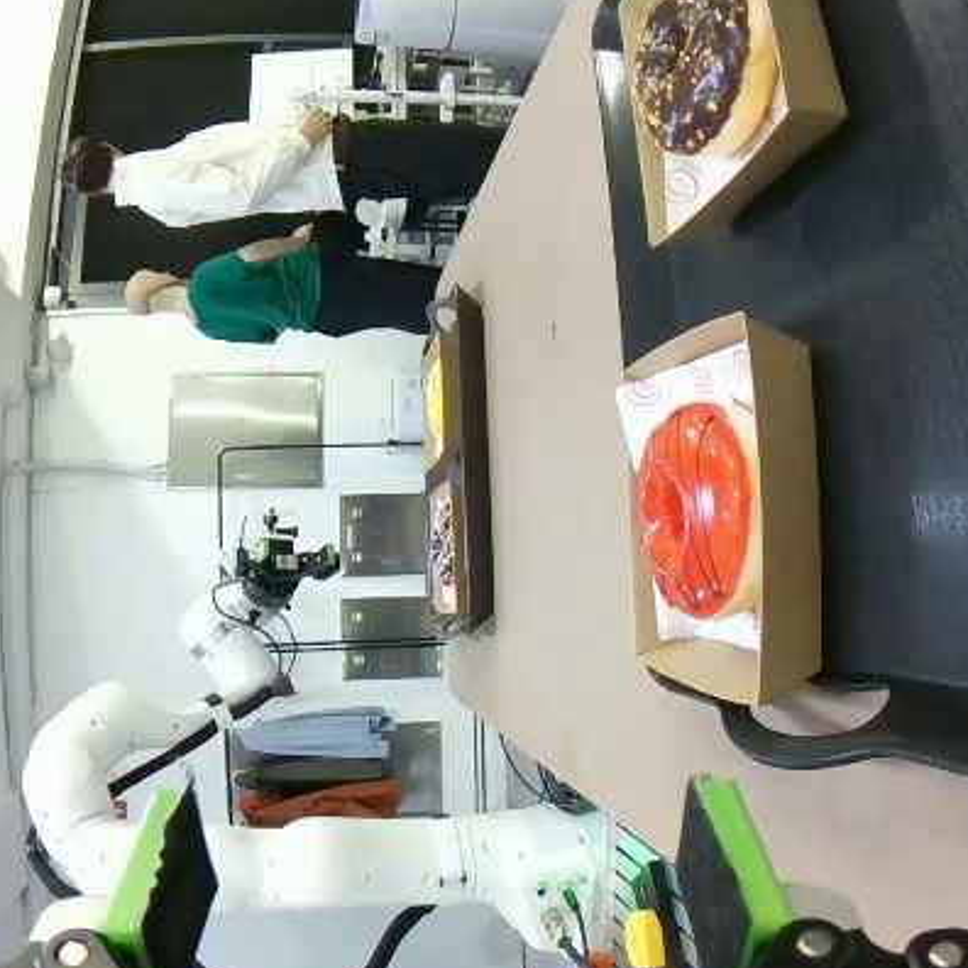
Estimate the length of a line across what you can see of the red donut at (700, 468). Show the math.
Real size ≈ 8.6 cm
Edges: (699, 404), (699, 617)
Size in pixels = 617 - 404 = 213 px
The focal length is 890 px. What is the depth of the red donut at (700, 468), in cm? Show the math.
Depth = focal length * real size / size in pixels = 890 * 8.6 / 213 = 35.9 cm
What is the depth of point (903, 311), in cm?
25.3
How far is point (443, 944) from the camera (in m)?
4.122
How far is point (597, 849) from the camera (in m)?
0.975
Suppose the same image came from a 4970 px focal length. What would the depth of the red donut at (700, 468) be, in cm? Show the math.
Depth = focal length * real size / size in pixels = 4970 * 8.6 / 213 = 200.7 cm
